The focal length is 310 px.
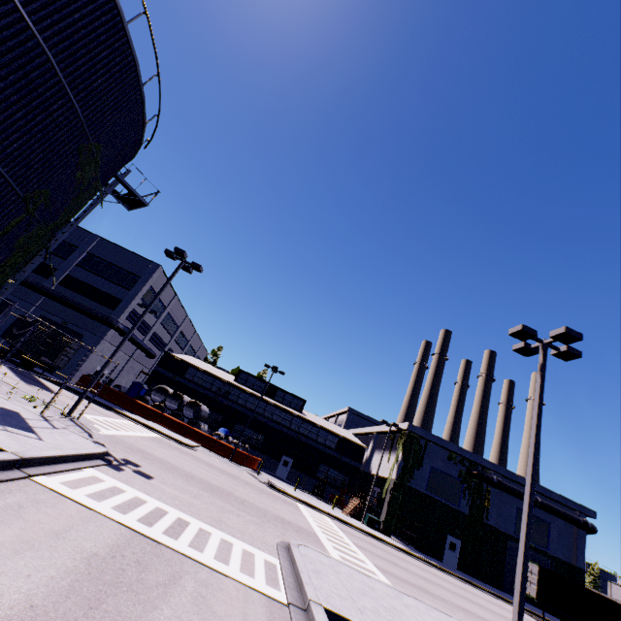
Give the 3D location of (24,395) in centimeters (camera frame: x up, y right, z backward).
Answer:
(-384, -1293, -1405)

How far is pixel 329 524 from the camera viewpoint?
71.3ft

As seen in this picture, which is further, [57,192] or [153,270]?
[153,270]

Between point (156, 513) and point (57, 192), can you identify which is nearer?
point (156, 513)

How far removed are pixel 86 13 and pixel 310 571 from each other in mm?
17613

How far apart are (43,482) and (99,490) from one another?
1496 millimetres

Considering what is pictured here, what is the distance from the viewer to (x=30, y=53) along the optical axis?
326 inches

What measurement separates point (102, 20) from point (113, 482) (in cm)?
1414

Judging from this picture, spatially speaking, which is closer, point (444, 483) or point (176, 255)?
point (176, 255)

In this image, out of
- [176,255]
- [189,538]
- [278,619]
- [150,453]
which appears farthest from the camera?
[176,255]

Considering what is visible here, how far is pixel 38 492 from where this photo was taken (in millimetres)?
6637

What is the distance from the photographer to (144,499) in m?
9.26

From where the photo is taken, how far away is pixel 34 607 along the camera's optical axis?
3.79m

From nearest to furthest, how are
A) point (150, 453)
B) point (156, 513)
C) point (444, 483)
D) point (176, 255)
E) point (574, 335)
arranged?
point (156, 513) → point (574, 335) → point (150, 453) → point (176, 255) → point (444, 483)

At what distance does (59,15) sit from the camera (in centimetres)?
855

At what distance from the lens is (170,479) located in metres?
13.0

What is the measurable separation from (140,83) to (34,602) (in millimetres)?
15100

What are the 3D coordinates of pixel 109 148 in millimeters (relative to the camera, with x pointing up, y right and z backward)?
(6504, -8105, -12500)

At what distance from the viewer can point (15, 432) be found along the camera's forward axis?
344 inches

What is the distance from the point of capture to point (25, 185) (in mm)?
9773

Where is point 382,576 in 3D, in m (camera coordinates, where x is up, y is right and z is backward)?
(-11.96, 3.24, -13.94)

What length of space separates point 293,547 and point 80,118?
52.6 ft

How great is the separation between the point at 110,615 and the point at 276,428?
125ft
